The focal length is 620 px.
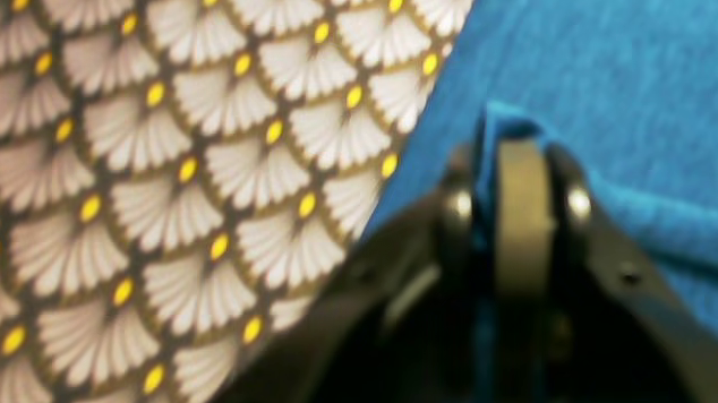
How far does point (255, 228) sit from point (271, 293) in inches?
0.84

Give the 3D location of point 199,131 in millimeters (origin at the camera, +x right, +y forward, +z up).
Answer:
(-48, 213, 22)

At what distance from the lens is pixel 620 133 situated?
0.637 feet

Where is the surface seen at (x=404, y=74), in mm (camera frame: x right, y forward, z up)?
(16, 212, 43)

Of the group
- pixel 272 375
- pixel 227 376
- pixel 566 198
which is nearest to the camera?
pixel 272 375

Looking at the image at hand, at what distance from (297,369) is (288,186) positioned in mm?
136

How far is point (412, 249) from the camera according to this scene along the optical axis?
0.092 m

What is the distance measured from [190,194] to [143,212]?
0.014 metres

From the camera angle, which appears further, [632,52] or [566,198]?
[632,52]

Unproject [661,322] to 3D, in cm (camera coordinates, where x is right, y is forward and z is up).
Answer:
(3.8, 7.1, -1.5)

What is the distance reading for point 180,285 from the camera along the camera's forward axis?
0.196 metres

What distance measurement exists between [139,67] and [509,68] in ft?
0.398

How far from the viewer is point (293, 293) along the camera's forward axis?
0.192 meters

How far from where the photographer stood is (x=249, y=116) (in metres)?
0.213

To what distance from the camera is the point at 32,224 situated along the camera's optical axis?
8.13 inches

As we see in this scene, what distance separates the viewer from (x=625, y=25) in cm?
20.8

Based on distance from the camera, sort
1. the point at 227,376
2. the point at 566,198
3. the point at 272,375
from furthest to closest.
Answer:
the point at 227,376 > the point at 566,198 > the point at 272,375

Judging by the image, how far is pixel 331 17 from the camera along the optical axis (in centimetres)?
22.3

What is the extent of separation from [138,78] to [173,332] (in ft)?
0.277

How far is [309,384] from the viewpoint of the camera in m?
0.068

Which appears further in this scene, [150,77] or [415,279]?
[150,77]

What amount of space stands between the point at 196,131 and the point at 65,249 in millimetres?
51

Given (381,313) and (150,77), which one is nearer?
(381,313)
